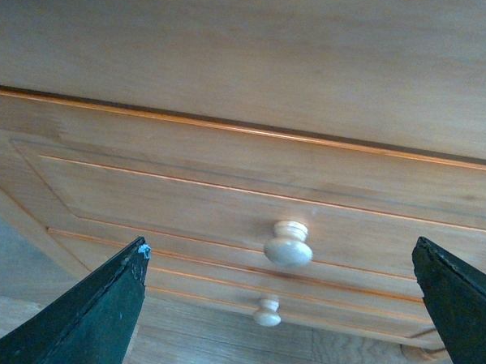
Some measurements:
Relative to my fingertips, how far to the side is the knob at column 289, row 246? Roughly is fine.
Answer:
12 mm to the right
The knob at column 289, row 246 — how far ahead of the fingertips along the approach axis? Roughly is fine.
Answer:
44 mm
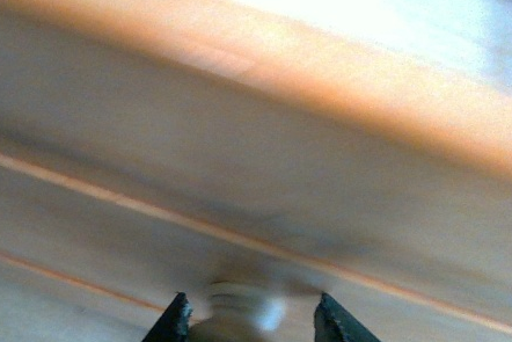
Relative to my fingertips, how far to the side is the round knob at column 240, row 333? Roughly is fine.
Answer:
2 mm to the left
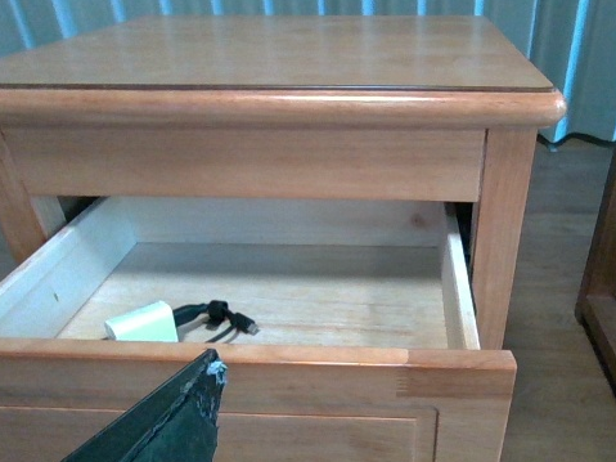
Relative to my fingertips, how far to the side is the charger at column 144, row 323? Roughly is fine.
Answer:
192 mm to the left
